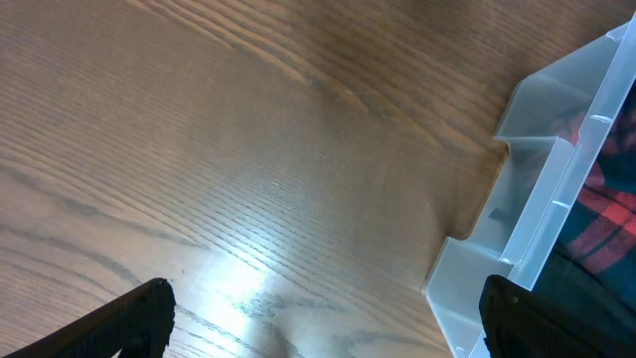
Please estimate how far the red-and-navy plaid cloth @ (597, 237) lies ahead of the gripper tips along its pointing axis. 12.6 centimetres.
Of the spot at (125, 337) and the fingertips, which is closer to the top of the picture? The fingertips.
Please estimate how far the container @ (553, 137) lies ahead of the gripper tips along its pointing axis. 13.3 centimetres.
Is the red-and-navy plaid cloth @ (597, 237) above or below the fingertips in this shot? Above.
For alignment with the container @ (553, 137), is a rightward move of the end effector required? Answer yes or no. Yes.
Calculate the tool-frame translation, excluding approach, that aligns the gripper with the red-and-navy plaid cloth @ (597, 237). 20.8 centimetres right; 7.2 centimetres down.
